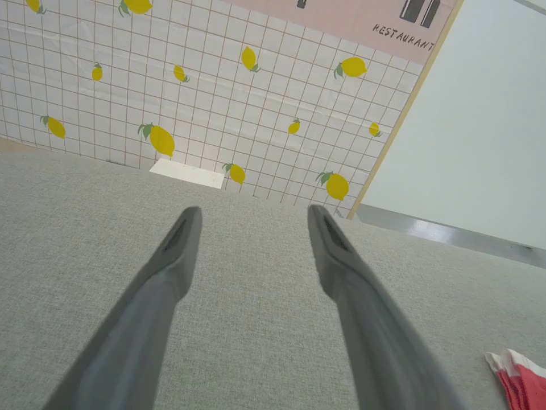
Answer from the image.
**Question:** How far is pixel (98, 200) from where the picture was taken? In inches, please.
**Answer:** 11.7 in

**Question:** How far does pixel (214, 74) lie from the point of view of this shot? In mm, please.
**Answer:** 757 mm

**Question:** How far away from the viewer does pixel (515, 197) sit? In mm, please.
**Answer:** 1237 mm

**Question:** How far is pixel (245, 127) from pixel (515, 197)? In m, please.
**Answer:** 1.182 m

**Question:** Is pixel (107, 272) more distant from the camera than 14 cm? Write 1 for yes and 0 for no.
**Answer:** 1

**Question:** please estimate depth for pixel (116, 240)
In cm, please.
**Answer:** 25.5 cm

